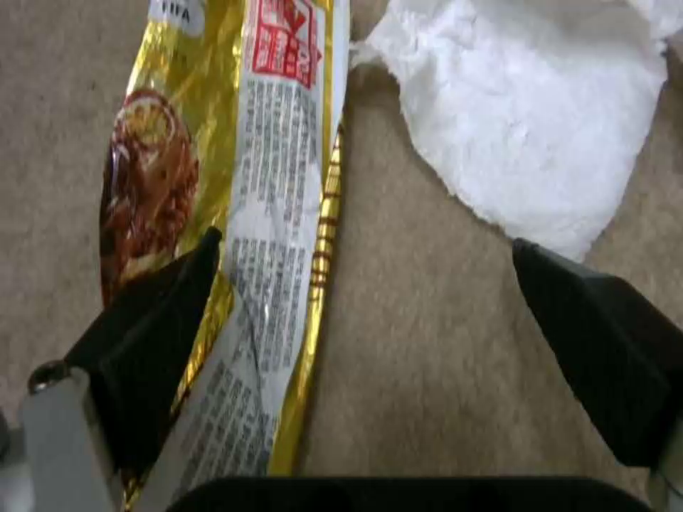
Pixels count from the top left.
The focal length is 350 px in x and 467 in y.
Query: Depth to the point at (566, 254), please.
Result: around 12.8 cm
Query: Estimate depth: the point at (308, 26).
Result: around 13.9 cm
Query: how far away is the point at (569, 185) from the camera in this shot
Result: around 13.0 cm
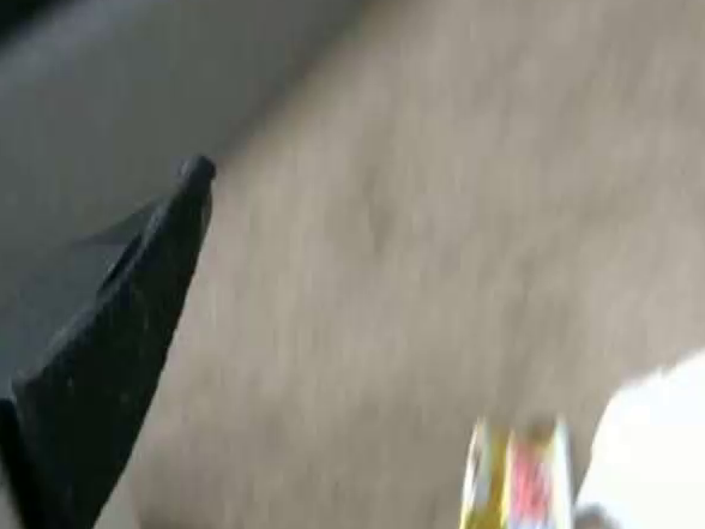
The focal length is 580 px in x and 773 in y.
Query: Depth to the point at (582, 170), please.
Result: around 43.4 cm
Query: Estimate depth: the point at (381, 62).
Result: around 59.8 cm
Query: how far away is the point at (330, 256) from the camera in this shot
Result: around 47.0 cm
